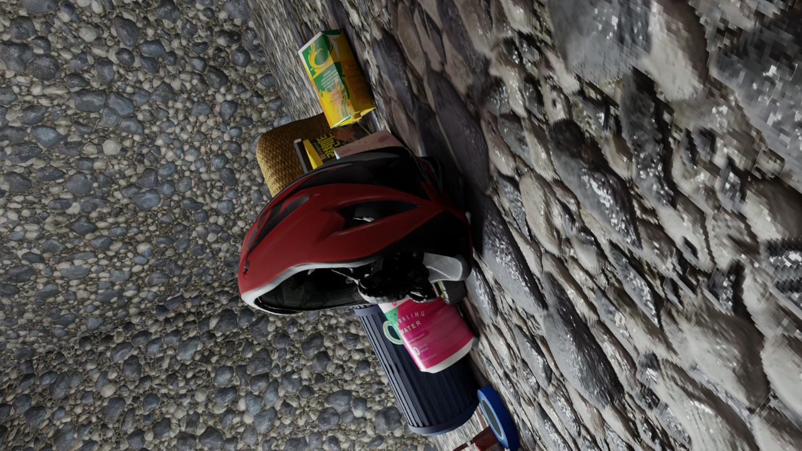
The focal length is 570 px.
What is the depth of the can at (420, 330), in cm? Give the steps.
Edge pixels: (385, 334), (474, 335)
Actual size ≈ 12.2 cm
Size in pixels = √((474 − 385)² + (335 − 334)²) = 89 px
Depth = focal length × actual size ÷ size in pixels = 570 × 12.2 ÷ 89 = 78.1 cm
